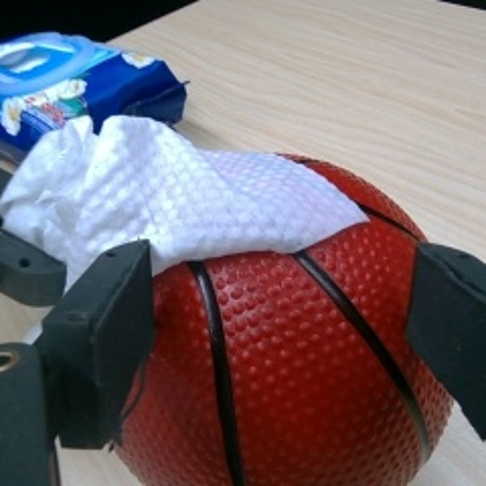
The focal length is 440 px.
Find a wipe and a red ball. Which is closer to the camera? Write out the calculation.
Wipe: pixel (120, 187), depth ≈ 12.0 cm
Red ball: pixel (288, 395), depth ≈ 8.6 cm
Compare the depths: 8.6 < 12.0
Answer: red ball
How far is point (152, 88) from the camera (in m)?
0.293
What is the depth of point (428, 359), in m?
0.086
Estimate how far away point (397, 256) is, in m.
0.102
